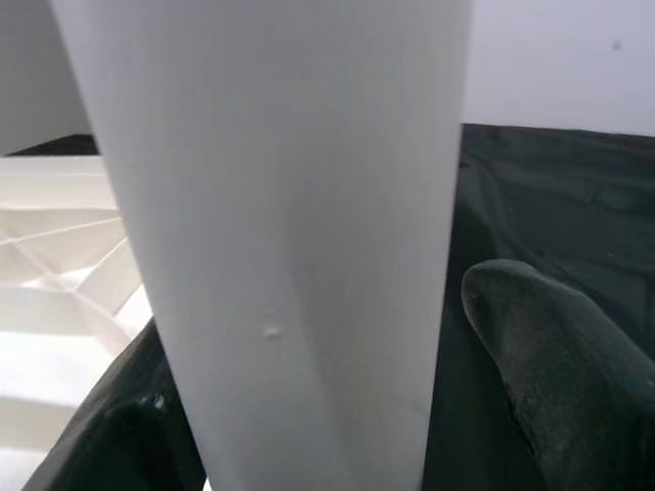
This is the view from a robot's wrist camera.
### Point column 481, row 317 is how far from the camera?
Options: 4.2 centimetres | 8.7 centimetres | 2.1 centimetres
8.7 centimetres

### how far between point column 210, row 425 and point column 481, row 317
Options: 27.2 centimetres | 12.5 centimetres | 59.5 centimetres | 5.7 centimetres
5.7 centimetres

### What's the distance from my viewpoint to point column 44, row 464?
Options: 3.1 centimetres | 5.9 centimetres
5.9 centimetres

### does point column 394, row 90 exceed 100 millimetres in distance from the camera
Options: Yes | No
No

